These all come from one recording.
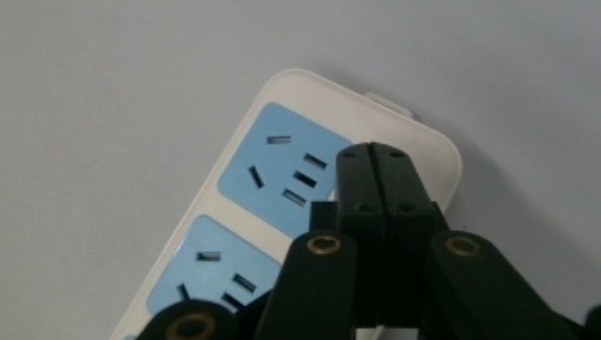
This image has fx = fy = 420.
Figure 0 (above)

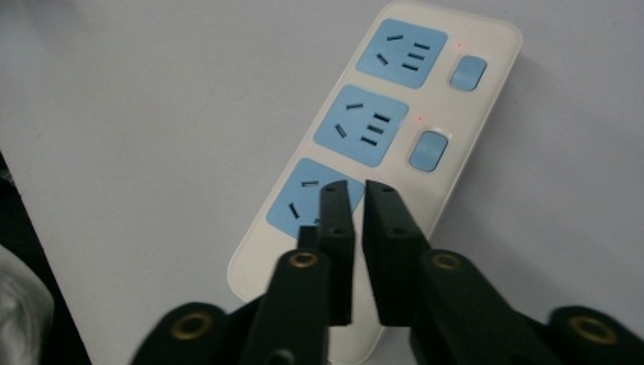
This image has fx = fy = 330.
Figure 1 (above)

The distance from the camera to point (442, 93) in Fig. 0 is 6.0 inches.
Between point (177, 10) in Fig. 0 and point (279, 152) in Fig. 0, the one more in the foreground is point (279, 152) in Fig. 0.
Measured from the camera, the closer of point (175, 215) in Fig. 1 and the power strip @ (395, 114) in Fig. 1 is the power strip @ (395, 114) in Fig. 1.
